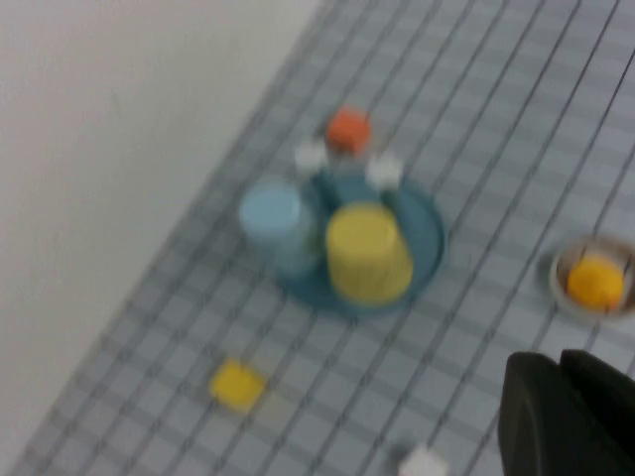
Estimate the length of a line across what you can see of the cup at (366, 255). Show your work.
Real size ≈ 10.3 cm
Endpoints: (326, 255), (411, 255)
Apparent size = 411 - 326 = 85 px
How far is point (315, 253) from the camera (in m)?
0.74
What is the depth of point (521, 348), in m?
0.66
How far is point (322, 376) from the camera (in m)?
0.69
